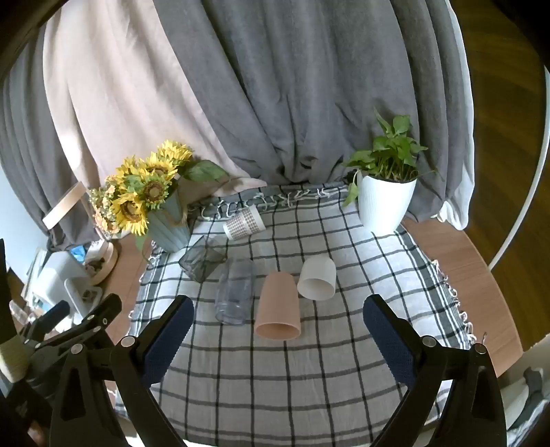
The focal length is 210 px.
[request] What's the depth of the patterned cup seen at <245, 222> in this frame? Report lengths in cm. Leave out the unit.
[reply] 49.7
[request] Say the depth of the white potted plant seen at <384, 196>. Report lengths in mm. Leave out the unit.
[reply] 385
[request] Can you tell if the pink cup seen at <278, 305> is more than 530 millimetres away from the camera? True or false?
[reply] false
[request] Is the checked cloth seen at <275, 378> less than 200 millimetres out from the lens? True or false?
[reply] false
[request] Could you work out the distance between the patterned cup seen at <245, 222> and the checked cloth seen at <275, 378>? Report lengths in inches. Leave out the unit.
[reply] 13.5
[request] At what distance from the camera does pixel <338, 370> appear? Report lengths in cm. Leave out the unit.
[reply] 27.8
